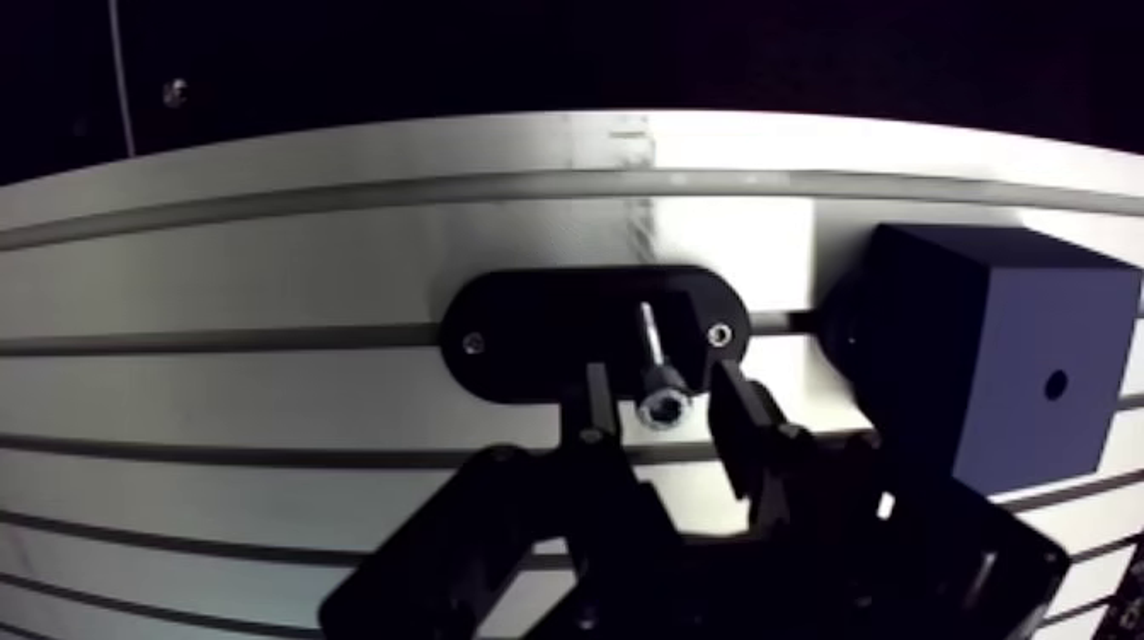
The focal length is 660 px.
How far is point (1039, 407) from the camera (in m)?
0.159
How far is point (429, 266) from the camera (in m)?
0.218
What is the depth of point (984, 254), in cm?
16.2
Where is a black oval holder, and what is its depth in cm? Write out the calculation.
Pixel: (509, 332)
Edges: (439, 340), (749, 327)
Span in the image = sqrt((749 - 439)^2 + (340 - 327)^2) = 310 px
Real span ≈ 10.4 cm
Distance = focal length * real span / span in the image = 660 * 10.4 / 310 = 22.1 cm
